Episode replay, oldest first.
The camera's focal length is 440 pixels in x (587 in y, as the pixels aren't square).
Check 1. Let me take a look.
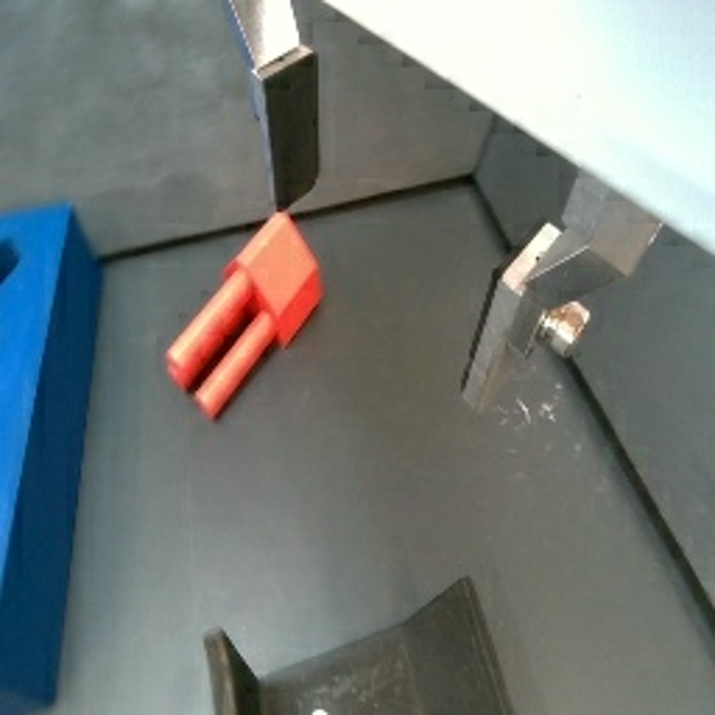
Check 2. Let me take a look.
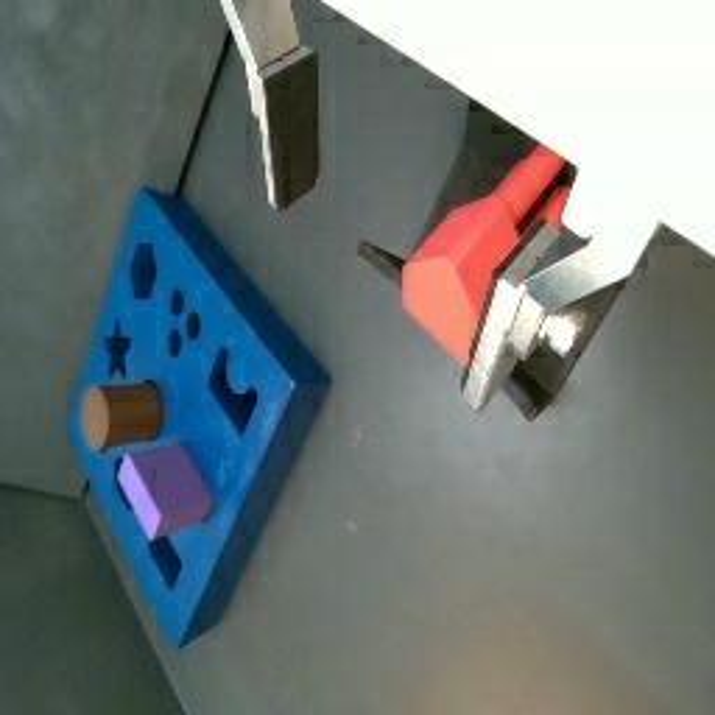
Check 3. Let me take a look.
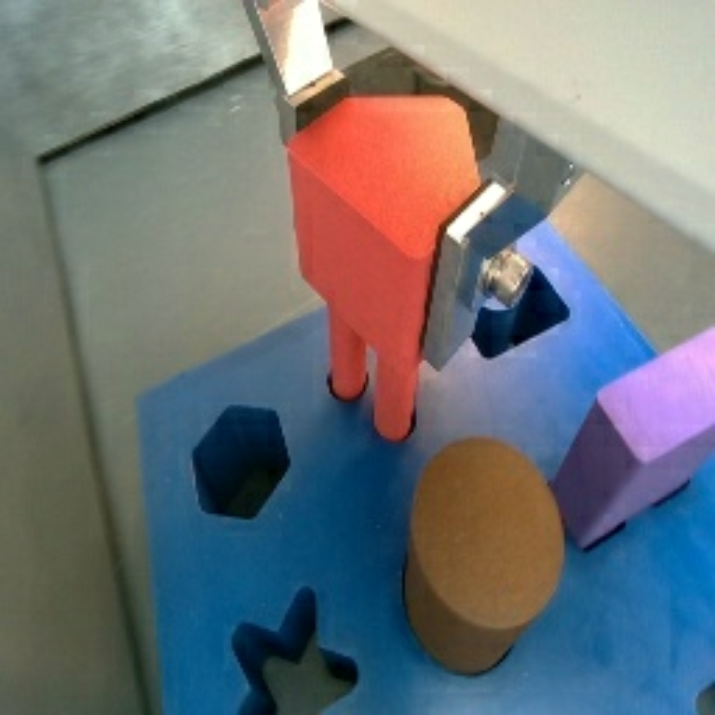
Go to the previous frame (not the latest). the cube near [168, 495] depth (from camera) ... 33.2 cm
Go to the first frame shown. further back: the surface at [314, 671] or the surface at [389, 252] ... the surface at [389, 252]
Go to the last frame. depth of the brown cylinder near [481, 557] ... 11.4 cm
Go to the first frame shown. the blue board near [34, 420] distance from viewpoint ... 22.0 cm
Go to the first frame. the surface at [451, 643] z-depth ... 18.9 cm
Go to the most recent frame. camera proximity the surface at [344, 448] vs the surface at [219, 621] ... the surface at [219, 621]
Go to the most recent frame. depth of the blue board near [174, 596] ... 16.2 cm
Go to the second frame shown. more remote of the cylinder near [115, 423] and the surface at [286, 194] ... the cylinder near [115, 423]
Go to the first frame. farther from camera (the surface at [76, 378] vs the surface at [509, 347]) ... the surface at [76, 378]
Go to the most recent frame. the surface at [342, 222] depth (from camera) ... 12.6 cm
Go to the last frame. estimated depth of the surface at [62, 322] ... 28.7 cm
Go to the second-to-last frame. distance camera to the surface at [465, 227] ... 21.0 cm
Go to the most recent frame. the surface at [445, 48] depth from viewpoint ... 7.6 cm
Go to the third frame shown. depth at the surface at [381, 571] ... 15.9 cm
